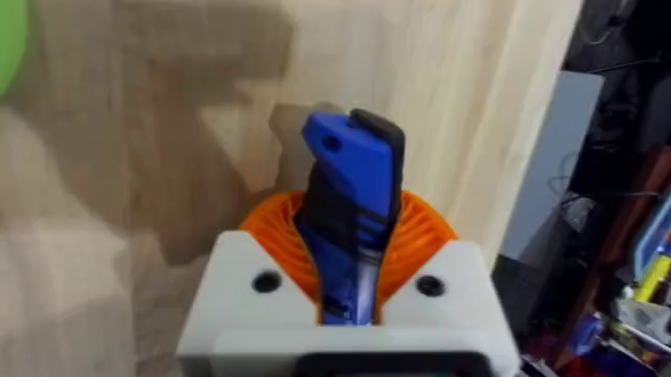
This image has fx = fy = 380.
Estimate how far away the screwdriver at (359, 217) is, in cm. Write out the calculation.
Actual span ≈ 4.4 cm
Edge pixels: (298, 212), (394, 221)
Span in the image = sqrt((394 - 298)^2 + (221 - 212)^2) = 96 px
Depth = focal length * actual span / span in the image = 380 * 4.4 / 96 = 17.4 cm
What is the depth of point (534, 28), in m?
0.285
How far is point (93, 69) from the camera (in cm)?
13.9
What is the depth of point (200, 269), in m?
0.193
